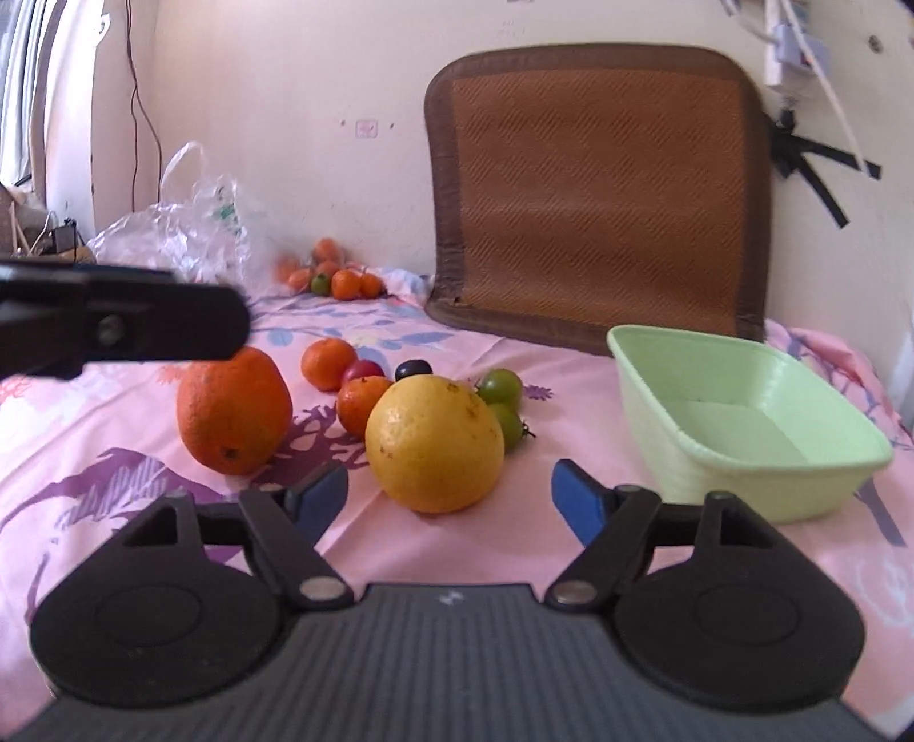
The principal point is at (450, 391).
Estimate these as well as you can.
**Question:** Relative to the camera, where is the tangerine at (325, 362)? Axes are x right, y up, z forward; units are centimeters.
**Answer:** (-8.4, 0.2, 28.5)

